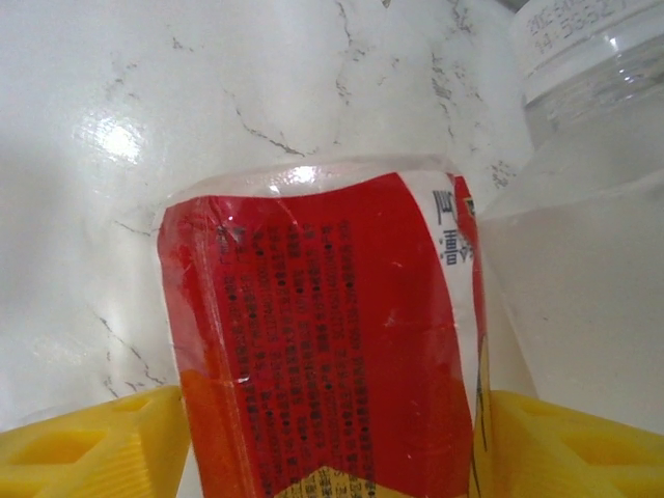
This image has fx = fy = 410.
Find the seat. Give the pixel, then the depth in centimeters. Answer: The camera can't see the seat from here.
Depth estimate for the spot at pixel (232, 97), please. Use a full sentence. Answer: In camera coordinates, the spot at pixel (232, 97) has a depth of 11.4 cm.
Give the pixel coordinates of the white-cap bottle. Answer: (591, 228)
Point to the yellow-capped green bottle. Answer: I can't see the yellow-capped green bottle here.
